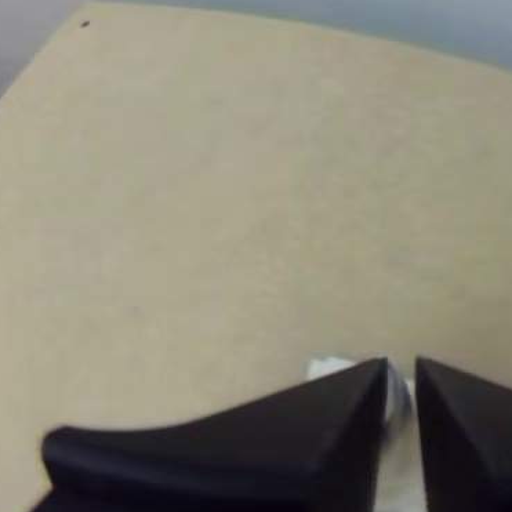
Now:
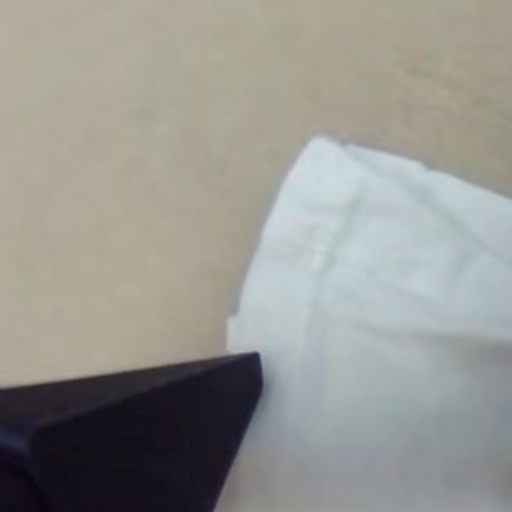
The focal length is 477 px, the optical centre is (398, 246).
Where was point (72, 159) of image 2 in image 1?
[76, 348]
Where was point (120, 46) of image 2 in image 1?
[113, 233]
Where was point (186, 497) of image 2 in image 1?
on the gripper
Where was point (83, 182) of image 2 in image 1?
[88, 373]
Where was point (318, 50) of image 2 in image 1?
[299, 246]
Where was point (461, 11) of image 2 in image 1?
[441, 189]
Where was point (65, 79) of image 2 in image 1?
[64, 262]
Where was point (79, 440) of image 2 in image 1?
on the gripper
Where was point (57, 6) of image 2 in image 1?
[52, 176]
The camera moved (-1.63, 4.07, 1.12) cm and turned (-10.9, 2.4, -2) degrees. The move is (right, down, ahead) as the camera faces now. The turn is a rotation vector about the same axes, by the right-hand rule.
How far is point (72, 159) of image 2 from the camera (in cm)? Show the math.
Match in image 1: (76, 348)
Lens distortion: too large to triangulate
Estimated depth ≈ 15.1 cm
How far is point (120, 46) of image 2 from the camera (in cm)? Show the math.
Match in image 1: (113, 233)
Lens distortion: too large to triangulate
Estimated depth ≈ 16.7 cm
